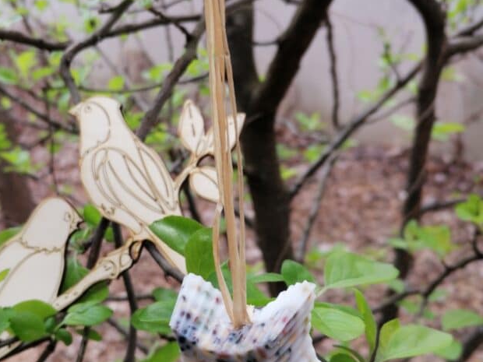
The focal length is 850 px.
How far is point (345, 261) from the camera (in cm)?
39.8
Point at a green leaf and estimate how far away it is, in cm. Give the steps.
Pixel: (410, 341)
Edge pixels: (379, 342), (452, 338)
Apparent size = √((452 - 379)² + (342 - 338)²) = 73 px
Real size ≈ 3.3 cm
Distance from the camera = focal length · real size / apparent size = 850 · 3.3 / 73 = 38.4 cm
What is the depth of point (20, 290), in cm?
43.4
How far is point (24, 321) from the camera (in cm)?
40.3
